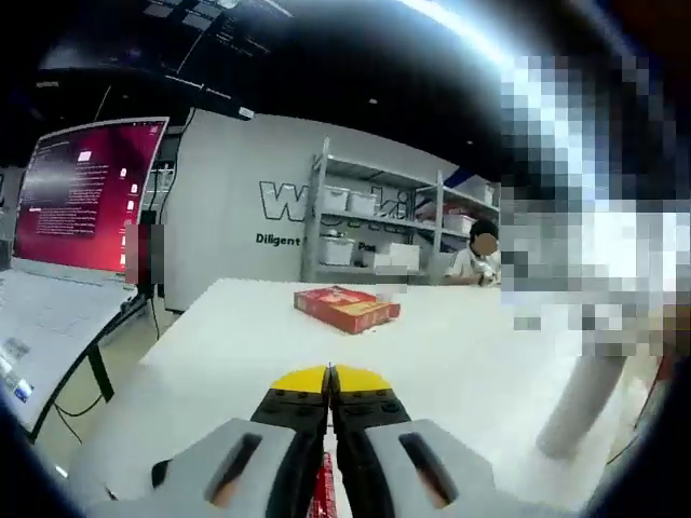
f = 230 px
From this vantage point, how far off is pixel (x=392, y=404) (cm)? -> 7.0
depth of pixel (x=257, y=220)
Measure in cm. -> 250.3
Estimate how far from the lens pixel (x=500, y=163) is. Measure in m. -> 2.804
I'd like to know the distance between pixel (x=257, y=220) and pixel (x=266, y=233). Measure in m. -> 0.184
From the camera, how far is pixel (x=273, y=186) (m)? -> 2.513
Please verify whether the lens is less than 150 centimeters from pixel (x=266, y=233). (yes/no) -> No
